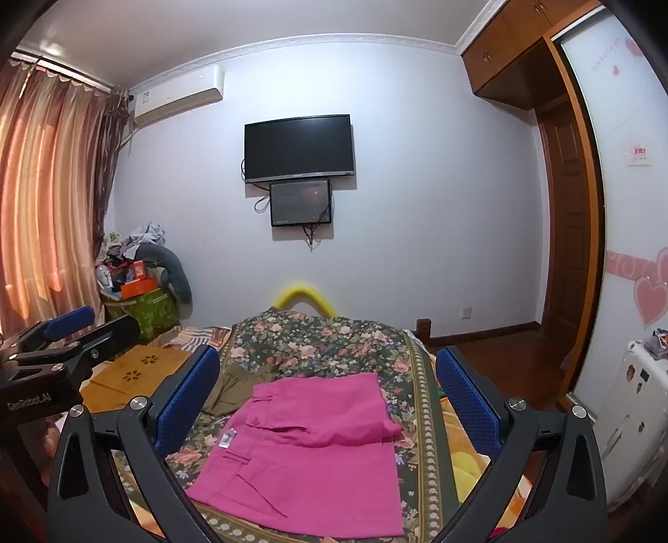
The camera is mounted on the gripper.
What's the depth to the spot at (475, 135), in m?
1.518 m
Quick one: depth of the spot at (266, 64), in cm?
144.2 cm
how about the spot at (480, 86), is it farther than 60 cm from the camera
Yes
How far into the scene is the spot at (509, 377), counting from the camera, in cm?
128.6 cm
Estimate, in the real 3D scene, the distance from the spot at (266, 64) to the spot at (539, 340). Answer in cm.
316.0 cm
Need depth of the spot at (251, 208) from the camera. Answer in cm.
167.7 cm
